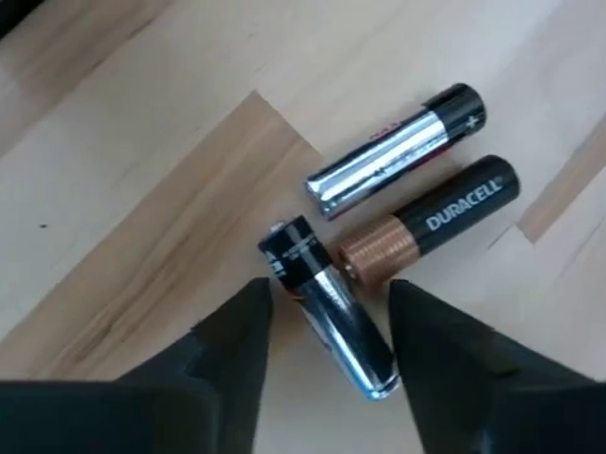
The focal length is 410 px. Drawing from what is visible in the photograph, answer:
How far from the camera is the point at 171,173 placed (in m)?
0.095

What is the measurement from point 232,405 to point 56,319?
0.175 ft

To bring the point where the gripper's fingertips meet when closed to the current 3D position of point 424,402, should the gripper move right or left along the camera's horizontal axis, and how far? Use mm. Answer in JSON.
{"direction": "right", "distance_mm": 18}

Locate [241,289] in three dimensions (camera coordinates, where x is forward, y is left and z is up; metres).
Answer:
(0.096, 0.015, -0.015)

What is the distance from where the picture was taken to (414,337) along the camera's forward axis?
8.5 cm

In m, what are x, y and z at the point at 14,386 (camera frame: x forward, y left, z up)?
(0.035, 0.026, -0.014)

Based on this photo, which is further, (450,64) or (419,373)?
(450,64)

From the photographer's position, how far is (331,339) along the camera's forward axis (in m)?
0.091

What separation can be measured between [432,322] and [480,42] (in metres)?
0.073

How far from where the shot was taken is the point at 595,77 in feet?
0.361

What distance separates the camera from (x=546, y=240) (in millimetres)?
109

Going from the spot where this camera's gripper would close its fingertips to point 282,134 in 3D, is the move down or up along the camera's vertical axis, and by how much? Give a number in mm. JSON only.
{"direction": "up", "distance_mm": 41}

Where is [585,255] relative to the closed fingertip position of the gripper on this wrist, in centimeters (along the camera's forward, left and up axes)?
(0.2, -6.9, 1.2)

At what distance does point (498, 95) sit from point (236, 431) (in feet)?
0.327

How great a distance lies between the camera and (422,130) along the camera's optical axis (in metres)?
0.094

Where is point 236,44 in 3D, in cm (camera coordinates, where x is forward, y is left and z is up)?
(9.6, 1.6, 4.3)

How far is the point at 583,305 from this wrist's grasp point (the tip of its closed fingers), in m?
0.069

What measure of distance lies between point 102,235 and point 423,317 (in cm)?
7.3

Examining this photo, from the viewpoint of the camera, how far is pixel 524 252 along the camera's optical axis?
10.9 cm

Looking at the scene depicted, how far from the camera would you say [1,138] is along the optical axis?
8.9 cm

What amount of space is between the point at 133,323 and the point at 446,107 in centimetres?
8.9

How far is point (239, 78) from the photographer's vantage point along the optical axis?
96mm
